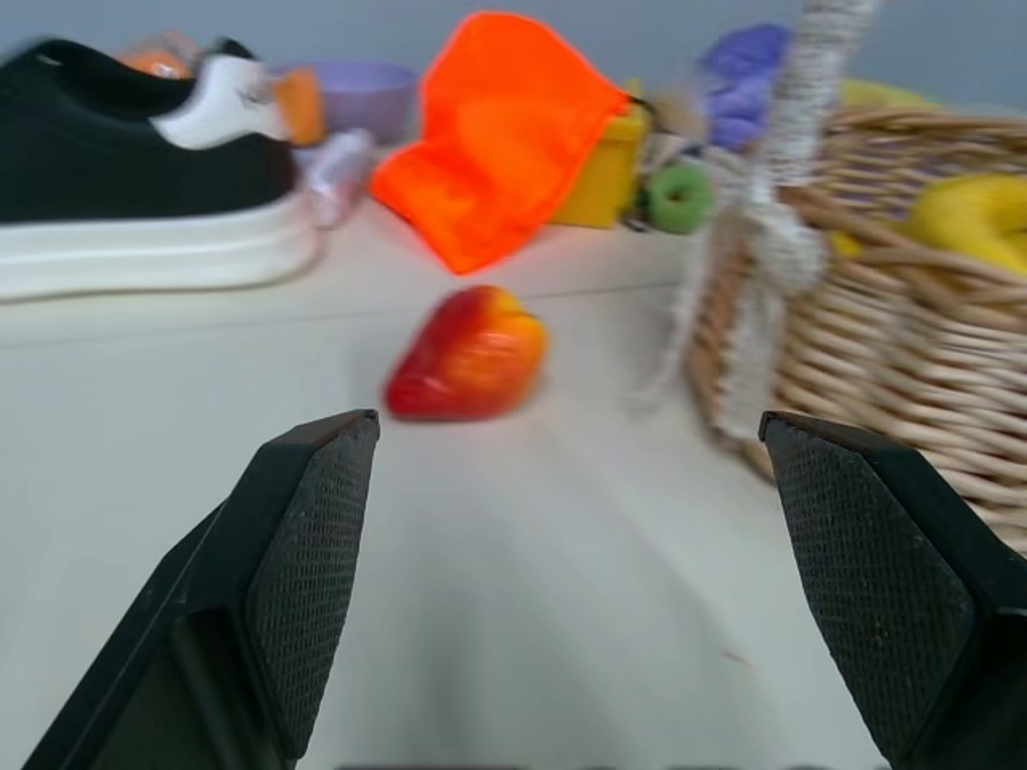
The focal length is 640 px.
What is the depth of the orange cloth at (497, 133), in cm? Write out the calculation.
Real size: about 15.4 cm
Endpoints: (425, 239), (561, 41)
Size in the image = sqrt((561 - 425)^2 + (239 - 41)^2) = 240 px
Depth = focal length * real size / size in the image = 640 * 15.4 / 240 = 41.1 cm
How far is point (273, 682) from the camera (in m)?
0.064
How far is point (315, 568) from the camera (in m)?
0.074
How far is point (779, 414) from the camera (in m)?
0.105
